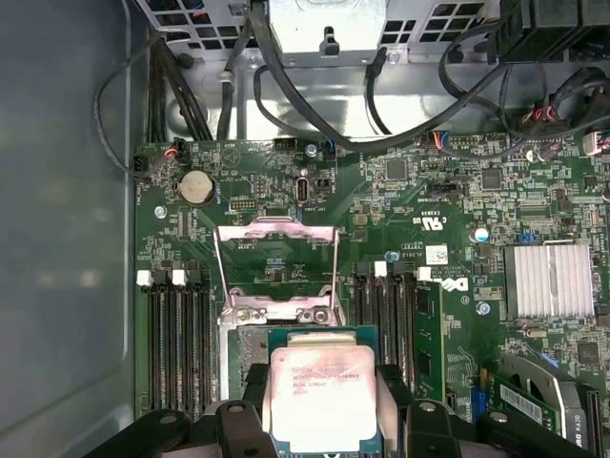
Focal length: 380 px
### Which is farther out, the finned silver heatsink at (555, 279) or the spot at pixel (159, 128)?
The spot at pixel (159, 128)

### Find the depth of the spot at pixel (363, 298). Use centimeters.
22.4 cm

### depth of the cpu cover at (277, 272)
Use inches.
9.0 in

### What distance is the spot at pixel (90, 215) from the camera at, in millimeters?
190 mm

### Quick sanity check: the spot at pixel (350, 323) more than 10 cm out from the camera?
Yep

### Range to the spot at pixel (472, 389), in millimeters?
221 mm

